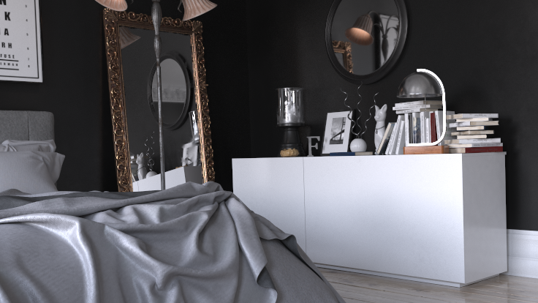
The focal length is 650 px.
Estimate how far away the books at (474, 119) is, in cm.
456.7
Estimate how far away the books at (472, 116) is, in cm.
454.2
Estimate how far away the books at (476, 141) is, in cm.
455.2
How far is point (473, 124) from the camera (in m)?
4.536
